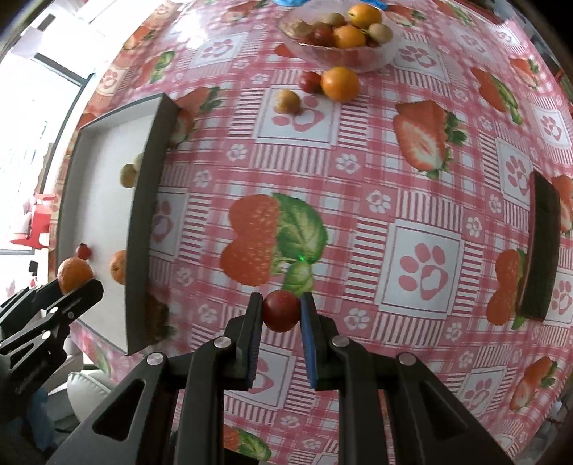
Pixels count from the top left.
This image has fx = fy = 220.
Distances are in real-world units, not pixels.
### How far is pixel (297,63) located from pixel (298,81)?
Roughly 3.3 cm

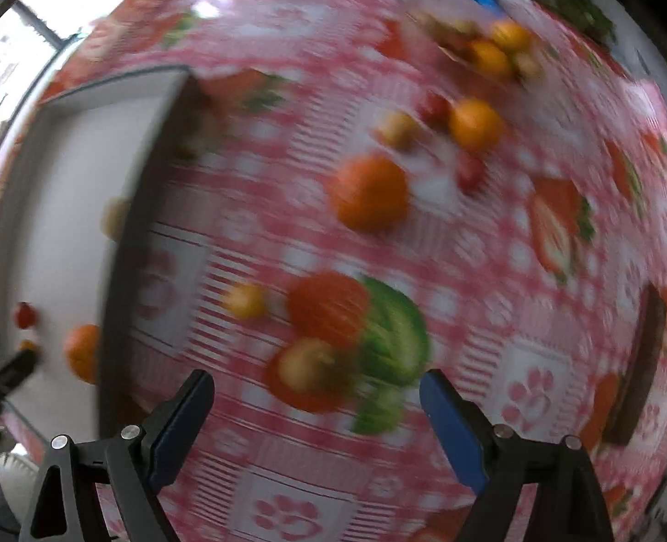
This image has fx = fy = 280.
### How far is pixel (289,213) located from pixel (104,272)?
Roughly 13.7 cm

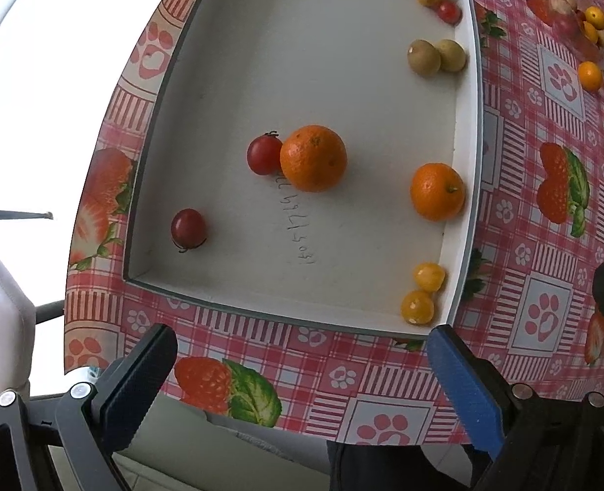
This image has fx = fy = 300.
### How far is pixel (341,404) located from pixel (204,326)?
Roughly 12.0 cm

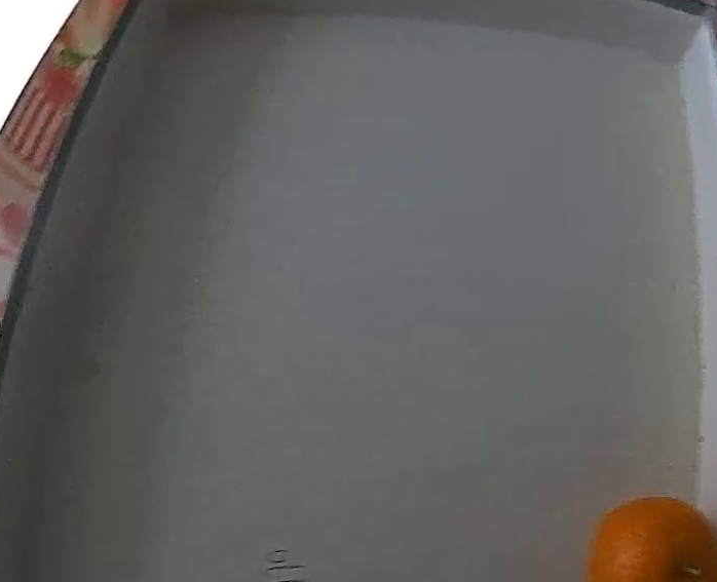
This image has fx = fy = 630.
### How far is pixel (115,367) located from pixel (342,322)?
Roughly 7.5 cm

